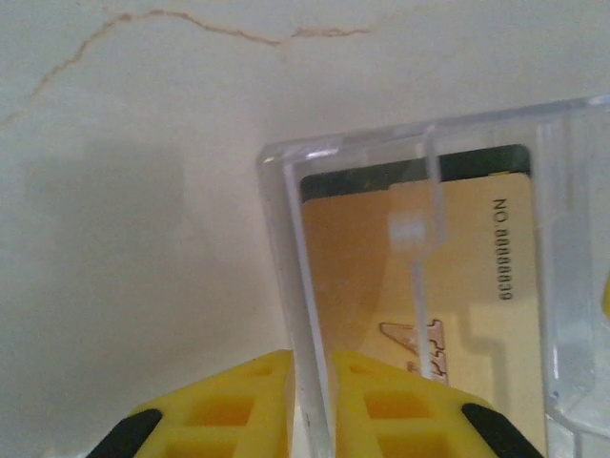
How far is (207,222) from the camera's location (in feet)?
0.323

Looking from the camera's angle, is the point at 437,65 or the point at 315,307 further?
the point at 437,65

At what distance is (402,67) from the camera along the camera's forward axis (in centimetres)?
12.1

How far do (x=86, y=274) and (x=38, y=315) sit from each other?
0.013 metres

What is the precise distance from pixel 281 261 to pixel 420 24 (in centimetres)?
9.0

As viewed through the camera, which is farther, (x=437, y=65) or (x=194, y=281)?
(x=437, y=65)

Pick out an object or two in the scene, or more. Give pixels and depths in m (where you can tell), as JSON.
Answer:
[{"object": "clear case", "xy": [572, 239]}, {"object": "gold card", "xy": [409, 286], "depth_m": 0.088}]

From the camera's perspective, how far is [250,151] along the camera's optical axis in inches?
4.00

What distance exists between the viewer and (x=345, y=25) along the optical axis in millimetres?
111

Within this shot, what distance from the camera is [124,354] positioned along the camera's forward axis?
0.093m

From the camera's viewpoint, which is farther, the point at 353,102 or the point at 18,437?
the point at 353,102

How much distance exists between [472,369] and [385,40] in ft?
0.322

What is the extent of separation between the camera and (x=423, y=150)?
3.33 inches

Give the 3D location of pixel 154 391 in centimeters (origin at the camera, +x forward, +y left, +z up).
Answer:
(9.7, 3.9, -4.3)

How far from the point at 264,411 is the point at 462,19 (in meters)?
0.139

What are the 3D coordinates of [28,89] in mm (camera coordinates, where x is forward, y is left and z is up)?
(79, 59, 30)

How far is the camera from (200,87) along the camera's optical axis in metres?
0.095

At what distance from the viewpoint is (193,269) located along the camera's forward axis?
0.098 meters
